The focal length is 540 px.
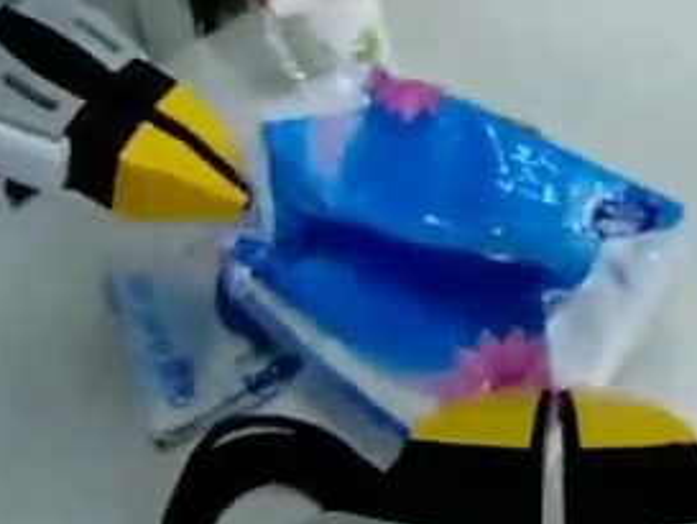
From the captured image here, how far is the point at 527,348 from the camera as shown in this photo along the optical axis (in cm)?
14.0

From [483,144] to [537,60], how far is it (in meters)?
0.18

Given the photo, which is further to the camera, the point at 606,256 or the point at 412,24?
the point at 412,24

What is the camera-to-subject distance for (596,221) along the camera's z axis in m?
0.15

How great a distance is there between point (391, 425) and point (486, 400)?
60mm

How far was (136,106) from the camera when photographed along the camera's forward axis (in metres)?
0.18

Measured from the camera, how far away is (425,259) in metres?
0.17

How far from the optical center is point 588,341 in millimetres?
133

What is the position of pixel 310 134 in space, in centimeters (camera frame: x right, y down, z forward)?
(-1.5, -4.5, 19.2)

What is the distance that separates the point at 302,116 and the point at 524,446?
0.476 ft

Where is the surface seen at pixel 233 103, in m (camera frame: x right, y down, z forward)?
(-0.096, -0.117, 0.412)

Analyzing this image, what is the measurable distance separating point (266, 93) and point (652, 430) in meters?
0.38

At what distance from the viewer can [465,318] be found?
0.508 feet

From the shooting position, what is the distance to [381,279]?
17.3 centimetres

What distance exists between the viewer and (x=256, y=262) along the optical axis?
0.19 m

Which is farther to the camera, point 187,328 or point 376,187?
point 187,328

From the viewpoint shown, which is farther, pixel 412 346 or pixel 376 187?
pixel 376 187
